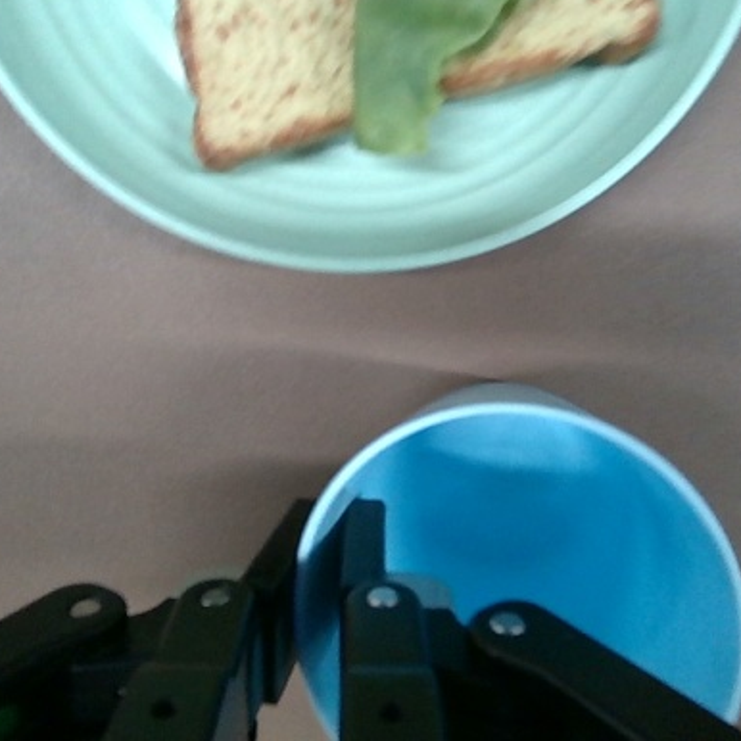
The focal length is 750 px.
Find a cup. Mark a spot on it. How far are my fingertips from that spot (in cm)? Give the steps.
Where the fingertips would meet: at (329, 569), depth ≈ 16.4 cm
Cup: at (521, 500), depth ≈ 20.4 cm
Ahead = object depth − fingertip depth = 20.4 − 16.4 = 4.0 cm
Right of the fingertips ≈ 5.0 cm
Down from the fingertips ≈ -0.4 cm
Distance = √(ahead² + right² + down²) = √(4.0² + 5.0² + (-0.4)²) = 6.4 cm
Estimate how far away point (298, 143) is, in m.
0.182
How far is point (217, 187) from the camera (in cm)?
18.9
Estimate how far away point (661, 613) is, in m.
0.160
